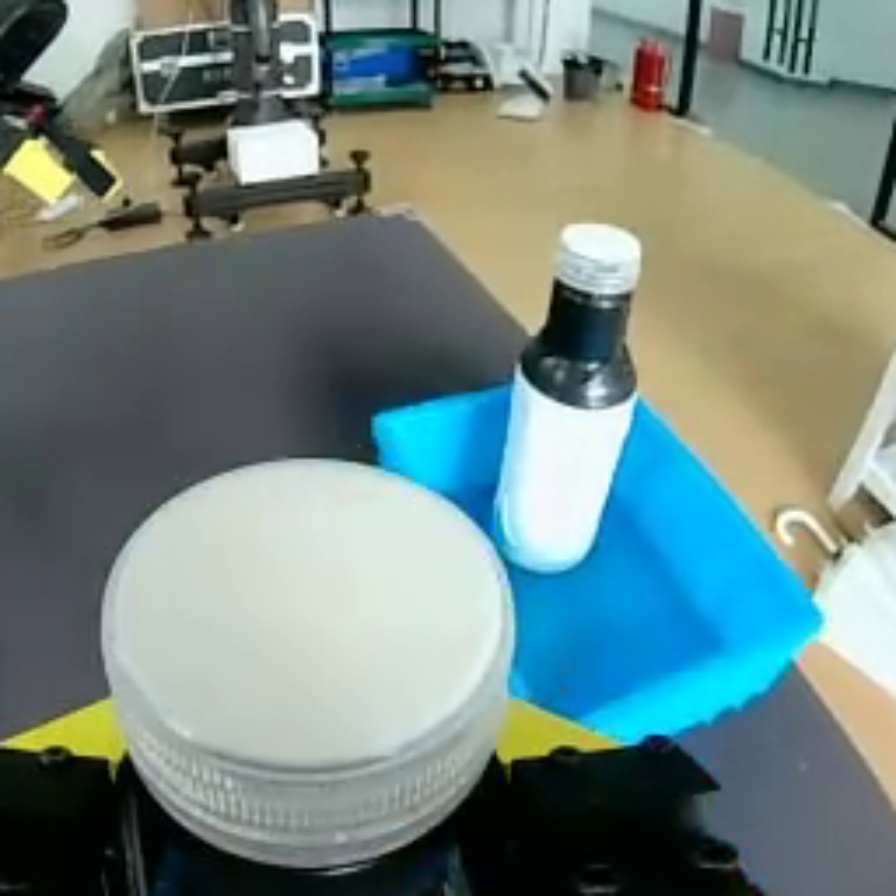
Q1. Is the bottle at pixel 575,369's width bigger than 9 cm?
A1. No.

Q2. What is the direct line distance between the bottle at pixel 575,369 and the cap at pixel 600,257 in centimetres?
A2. 5.7 cm.

